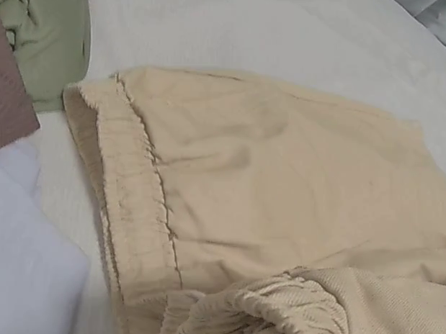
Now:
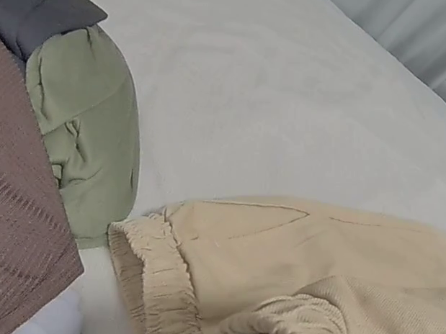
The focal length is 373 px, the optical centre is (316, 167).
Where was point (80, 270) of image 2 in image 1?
[36, 125]
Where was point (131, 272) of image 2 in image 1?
[87, 131]
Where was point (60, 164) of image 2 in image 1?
[13, 29]
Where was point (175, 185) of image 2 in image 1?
[127, 55]
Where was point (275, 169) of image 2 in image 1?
[227, 49]
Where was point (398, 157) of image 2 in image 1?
[355, 51]
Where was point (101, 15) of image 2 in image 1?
out of view
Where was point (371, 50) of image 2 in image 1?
out of view
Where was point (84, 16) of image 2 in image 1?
out of view
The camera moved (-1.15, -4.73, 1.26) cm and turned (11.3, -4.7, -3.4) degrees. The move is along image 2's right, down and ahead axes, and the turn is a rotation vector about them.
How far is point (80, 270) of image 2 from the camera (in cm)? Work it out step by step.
Same point in image 1: (36, 125)
Lens distortion: too large to triangulate
Depth by eye ≈ 16.0 cm
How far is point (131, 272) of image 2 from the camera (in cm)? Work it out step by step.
Same point in image 1: (87, 131)
Lens distortion: too large to triangulate
Depth by eye ≈ 18.3 cm
